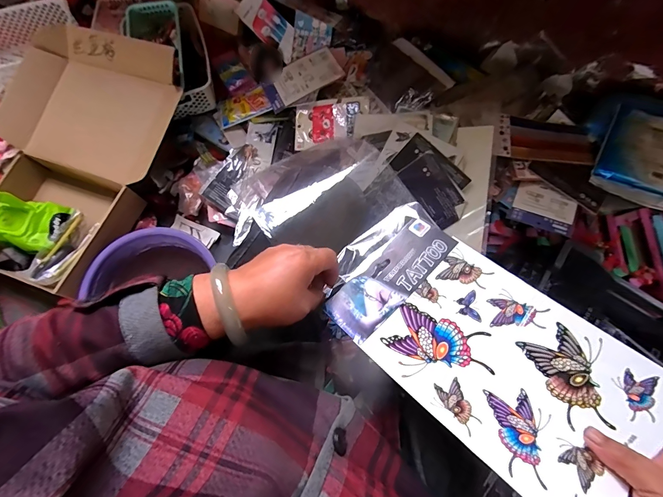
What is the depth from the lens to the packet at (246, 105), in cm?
84.7
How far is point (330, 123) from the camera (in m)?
0.80
